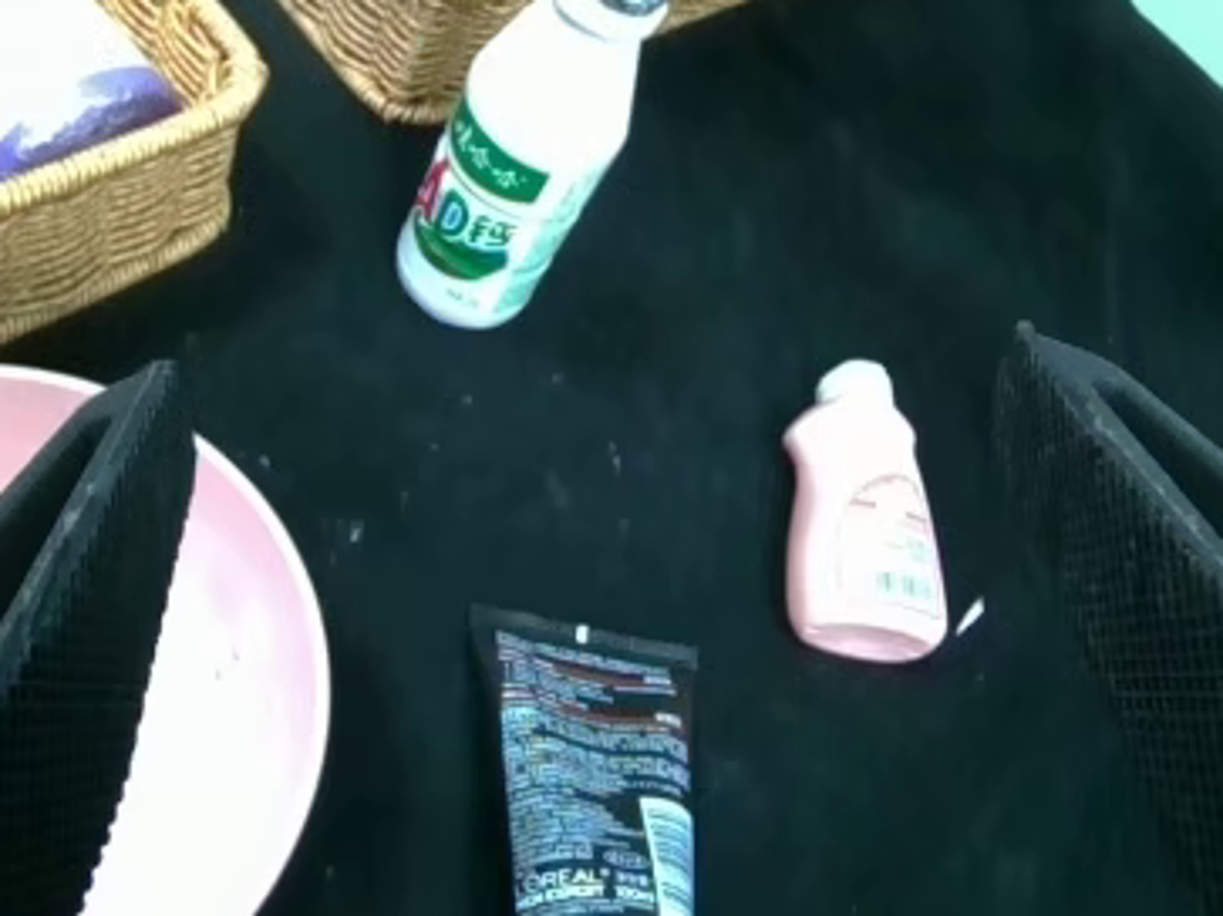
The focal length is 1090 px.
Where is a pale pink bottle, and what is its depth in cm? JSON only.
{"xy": [867, 577], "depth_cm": 35.9}
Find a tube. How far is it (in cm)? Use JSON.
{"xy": [587, 688], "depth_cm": 32.2}
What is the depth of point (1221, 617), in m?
0.085
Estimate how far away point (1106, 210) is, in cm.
56.6
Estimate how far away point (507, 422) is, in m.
0.372
